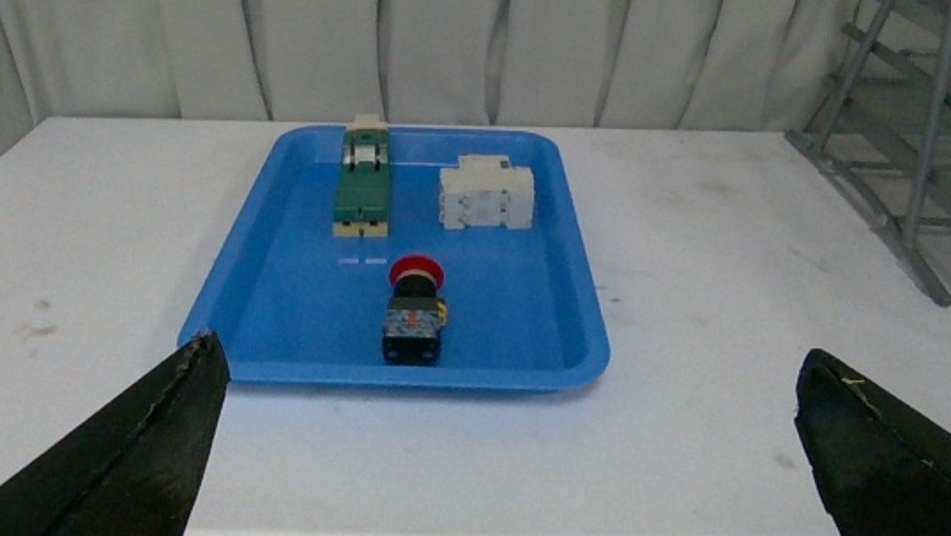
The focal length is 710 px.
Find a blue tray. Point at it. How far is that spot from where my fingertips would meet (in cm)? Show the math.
Where the fingertips would meet: at (498, 343), depth ~ 10.2 cm
Blue tray: at (559, 271), depth ~ 52.3 cm
Forward = object depth - fingertip depth = 52.3 - 10.2 = 42.1 cm
Right of the fingertips ~ 8.2 cm
Down from the fingertips ~ 3.5 cm
Total distance = sqrt(forward**2 + right**2 + down**2) = sqrt(42.1**2 + 8.2**2 + 3.5**2) = 43.0 cm
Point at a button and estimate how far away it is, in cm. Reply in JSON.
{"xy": [412, 308], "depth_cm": 45.6}
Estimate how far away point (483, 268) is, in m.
0.549
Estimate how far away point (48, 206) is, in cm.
61.1
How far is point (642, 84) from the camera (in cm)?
71.0
